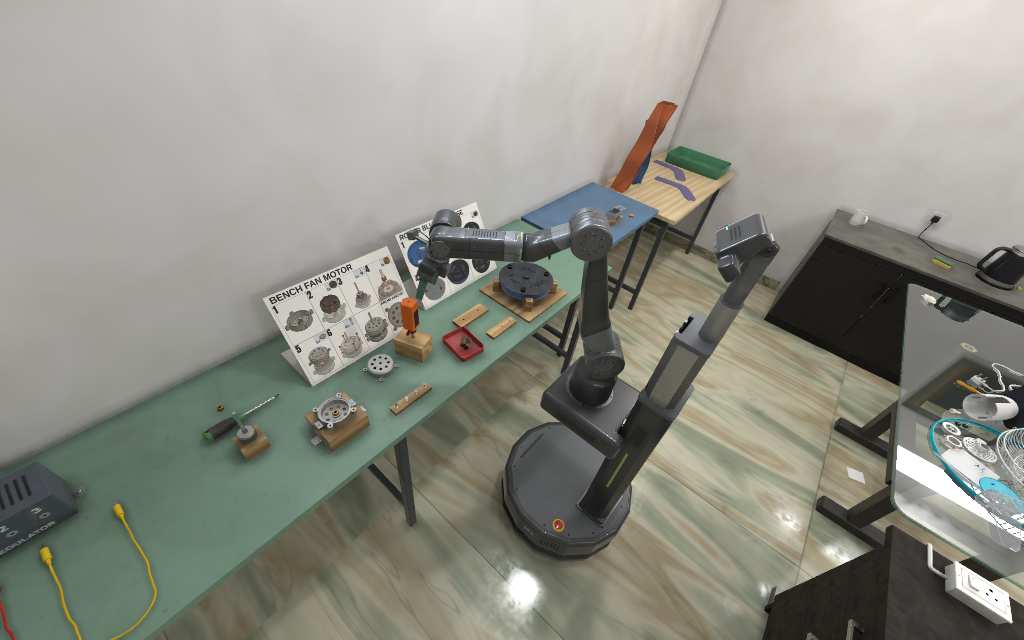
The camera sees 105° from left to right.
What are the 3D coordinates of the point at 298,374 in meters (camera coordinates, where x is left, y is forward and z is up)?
(0.677, 1.260, -0.173)

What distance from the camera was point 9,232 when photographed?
77.7cm

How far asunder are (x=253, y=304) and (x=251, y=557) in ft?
2.342

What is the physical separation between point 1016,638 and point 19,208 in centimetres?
245.7

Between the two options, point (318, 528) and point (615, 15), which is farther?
point (615, 15)

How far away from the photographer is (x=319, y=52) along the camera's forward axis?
1030 mm

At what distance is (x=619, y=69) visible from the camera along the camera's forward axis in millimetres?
2199

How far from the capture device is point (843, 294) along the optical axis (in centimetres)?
266.7

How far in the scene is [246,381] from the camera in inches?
48.02

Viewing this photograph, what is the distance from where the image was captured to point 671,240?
382.0 centimetres

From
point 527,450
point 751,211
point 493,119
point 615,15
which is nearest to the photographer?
point 493,119

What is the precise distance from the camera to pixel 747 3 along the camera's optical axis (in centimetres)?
270.5

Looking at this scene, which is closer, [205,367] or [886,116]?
[205,367]

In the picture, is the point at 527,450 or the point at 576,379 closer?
the point at 576,379

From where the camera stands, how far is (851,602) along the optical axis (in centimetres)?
117.7

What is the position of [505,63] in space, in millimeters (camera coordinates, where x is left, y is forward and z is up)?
(25, 1538, 992)

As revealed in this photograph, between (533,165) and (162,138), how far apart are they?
150.3 centimetres

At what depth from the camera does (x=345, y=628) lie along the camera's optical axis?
145.4 cm

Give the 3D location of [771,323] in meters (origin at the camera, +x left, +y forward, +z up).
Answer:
(-2.014, 3.084, -0.027)

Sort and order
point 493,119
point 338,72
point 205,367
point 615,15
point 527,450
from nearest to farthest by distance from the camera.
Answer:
point 338,72
point 205,367
point 493,119
point 527,450
point 615,15

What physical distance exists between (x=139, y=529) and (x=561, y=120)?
216.2cm

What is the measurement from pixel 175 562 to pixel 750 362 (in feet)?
9.961

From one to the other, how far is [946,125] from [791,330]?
4.862ft
